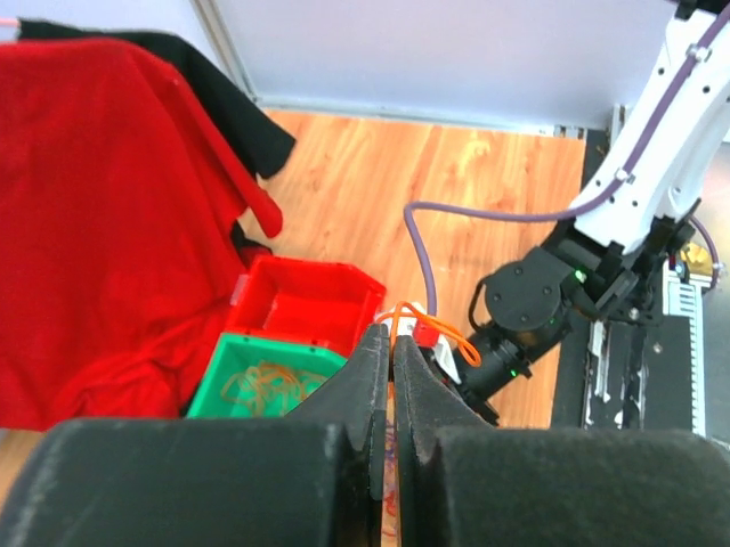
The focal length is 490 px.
Q: Looking at this photo, is the point at column 96, row 287 or the point at column 11, row 219 farther from where the picture was taken? Answer in a sentence.
A: It's the point at column 96, row 287.
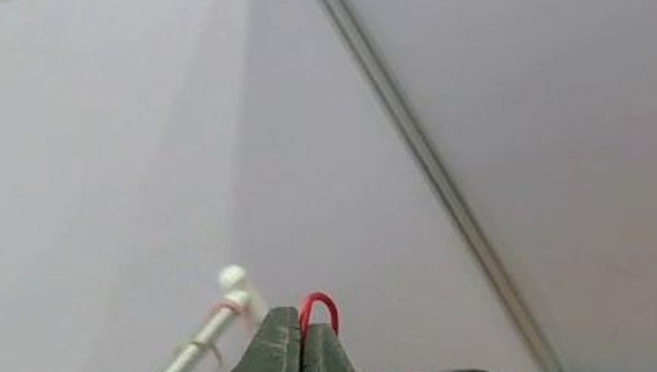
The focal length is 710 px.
Q: Looking at this photo, is the point at column 7, row 289 or the point at column 620, row 46 farther from where the picture was taken? Answer in a sentence.
A: It's the point at column 620, row 46.
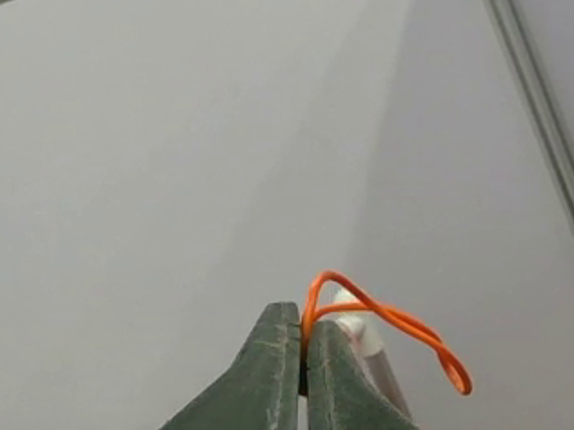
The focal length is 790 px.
Q: Looking at this photo, is the point at column 262, row 220 or the point at column 509, row 363 farther from where the picture was taken? Answer in a sentence.
A: It's the point at column 509, row 363.
